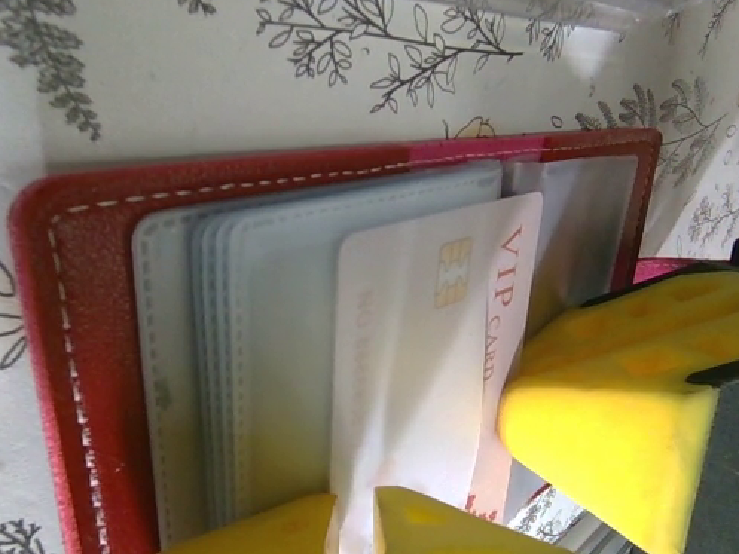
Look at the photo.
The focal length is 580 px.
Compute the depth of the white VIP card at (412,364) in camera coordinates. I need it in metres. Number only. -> 0.10
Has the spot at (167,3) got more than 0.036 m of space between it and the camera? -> Yes.
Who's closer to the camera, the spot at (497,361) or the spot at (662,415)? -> spot at (662,415)
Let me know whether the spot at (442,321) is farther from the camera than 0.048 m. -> Yes.
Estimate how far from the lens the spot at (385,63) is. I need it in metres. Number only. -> 0.09
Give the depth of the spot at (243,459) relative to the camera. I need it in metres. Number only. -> 0.08
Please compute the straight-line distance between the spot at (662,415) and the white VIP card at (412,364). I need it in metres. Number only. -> 0.04
